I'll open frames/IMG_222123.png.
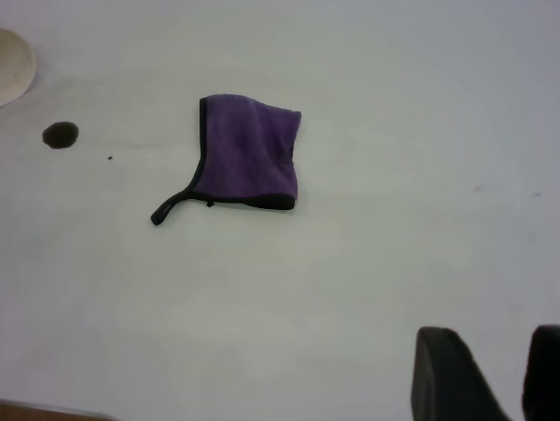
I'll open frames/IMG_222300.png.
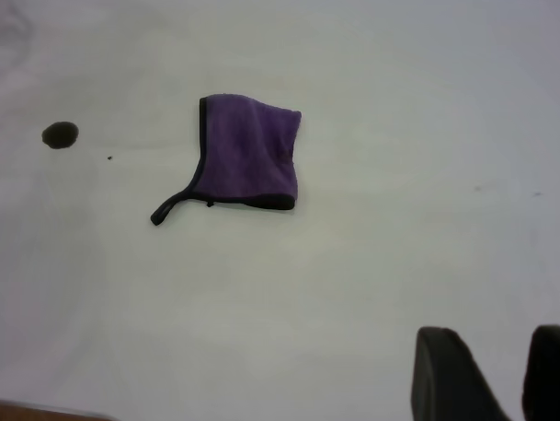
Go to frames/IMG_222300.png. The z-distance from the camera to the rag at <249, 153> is 569 mm.
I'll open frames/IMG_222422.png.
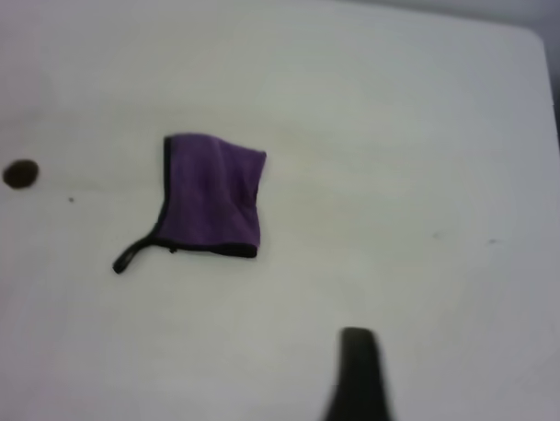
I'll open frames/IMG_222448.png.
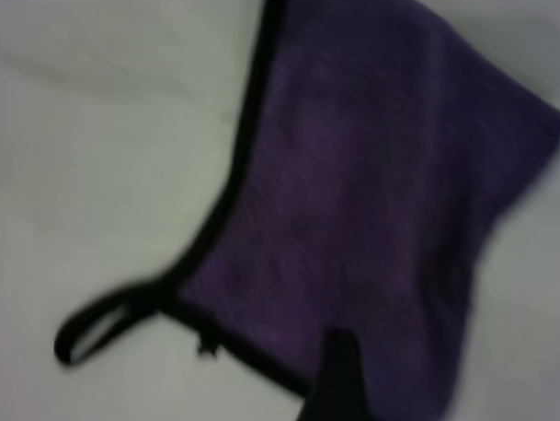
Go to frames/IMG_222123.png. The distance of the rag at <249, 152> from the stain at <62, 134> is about 198 mm.
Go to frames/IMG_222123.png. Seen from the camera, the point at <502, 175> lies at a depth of 580 mm.
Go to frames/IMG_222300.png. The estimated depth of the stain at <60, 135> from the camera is 582 mm.
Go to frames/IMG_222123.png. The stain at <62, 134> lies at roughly 584 mm from the camera.
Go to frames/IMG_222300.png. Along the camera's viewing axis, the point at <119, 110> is 603 mm out.
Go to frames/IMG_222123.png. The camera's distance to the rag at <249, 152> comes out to 569 mm.
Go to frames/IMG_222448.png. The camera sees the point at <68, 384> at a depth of 215 mm.
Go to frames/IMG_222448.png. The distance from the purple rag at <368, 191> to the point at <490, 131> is 45 mm.
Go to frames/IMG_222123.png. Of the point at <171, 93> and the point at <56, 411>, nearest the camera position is the point at <56, 411>.
